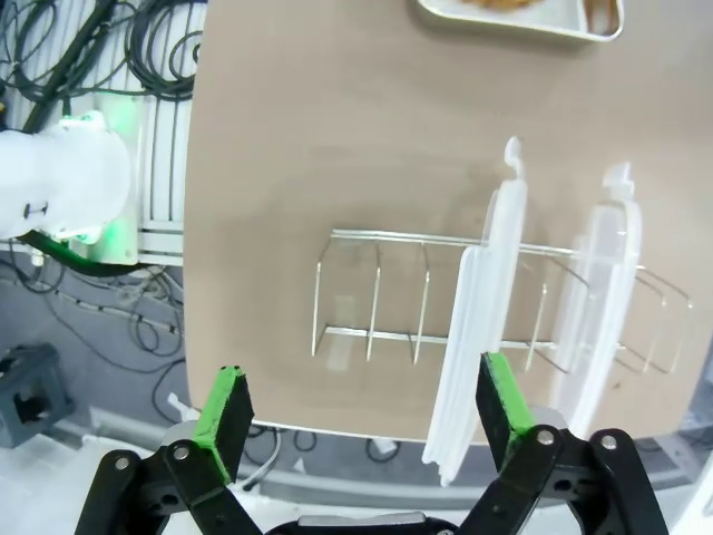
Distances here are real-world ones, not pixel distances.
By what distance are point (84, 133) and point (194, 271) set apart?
0.258m

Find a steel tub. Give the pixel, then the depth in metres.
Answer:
(524, 28), 0.281 metres

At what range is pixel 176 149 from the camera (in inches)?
18.41

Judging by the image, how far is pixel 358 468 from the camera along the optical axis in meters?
1.423

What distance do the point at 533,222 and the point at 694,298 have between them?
234mm

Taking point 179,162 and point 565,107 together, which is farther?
point 179,162

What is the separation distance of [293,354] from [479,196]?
8.67 inches

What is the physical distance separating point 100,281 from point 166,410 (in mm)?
561

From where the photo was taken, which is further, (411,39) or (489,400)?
(411,39)

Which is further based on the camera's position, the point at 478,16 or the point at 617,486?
the point at 478,16

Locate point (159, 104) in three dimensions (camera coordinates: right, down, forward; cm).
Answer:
(-25.6, -22.4, 45.5)

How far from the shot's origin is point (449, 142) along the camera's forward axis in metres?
0.324

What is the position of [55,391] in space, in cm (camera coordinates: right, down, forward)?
(-131.5, 50.4, 137.8)

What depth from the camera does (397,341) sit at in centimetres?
36.4

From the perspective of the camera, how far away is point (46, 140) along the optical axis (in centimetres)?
33.9

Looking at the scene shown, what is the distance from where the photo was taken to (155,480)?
8.4cm

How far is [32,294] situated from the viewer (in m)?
1.357

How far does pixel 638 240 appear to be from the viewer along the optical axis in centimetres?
18.0
